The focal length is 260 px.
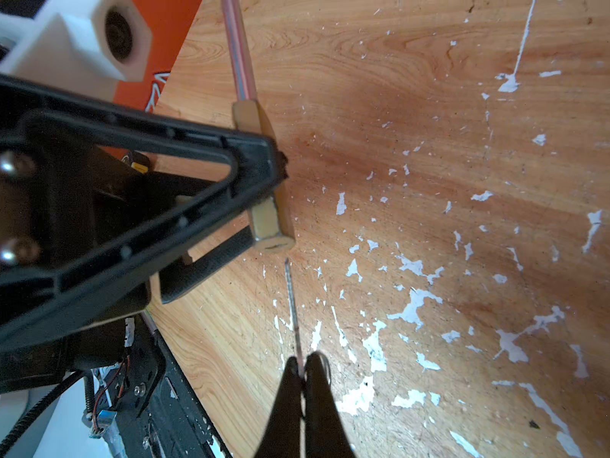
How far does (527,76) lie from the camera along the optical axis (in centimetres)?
16.9

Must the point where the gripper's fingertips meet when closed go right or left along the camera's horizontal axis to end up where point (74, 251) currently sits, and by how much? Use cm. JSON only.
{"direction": "left", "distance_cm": 6.3}

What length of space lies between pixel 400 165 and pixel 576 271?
118 mm

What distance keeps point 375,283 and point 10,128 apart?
19.4 cm

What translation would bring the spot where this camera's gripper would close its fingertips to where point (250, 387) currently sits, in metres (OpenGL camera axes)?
(-0.048, -0.086, -0.140)

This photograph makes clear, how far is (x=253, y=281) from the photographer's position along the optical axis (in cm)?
26.3

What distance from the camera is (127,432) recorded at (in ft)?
1.038

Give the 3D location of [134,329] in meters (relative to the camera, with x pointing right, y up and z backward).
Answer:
(-0.232, -0.128, -0.352)

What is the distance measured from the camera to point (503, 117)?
0.564 ft

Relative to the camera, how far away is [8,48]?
0.346 feet

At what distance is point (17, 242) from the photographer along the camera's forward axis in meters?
0.061

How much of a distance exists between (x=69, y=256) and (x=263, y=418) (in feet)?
0.693

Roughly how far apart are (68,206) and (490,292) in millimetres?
203

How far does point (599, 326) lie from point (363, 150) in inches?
6.91

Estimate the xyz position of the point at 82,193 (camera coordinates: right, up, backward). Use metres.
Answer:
(-0.067, 0.010, -0.076)

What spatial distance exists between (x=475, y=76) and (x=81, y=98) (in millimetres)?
234

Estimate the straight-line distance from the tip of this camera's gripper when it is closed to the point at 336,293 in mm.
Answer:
118

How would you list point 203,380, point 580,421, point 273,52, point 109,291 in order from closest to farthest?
point 109,291 < point 580,421 < point 203,380 < point 273,52

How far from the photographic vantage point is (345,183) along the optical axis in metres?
0.228

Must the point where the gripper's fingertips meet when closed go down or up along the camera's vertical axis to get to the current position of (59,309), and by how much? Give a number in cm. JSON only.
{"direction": "up", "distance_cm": 3.0}

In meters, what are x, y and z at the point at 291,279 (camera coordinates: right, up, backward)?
(-0.012, -0.043, -0.232)

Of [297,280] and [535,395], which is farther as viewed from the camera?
[297,280]

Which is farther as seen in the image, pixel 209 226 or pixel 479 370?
pixel 479 370

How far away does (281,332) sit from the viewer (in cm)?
23.1

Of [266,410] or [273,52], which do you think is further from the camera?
[273,52]

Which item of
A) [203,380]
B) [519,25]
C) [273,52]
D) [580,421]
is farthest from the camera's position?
[273,52]

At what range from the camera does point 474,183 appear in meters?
0.173
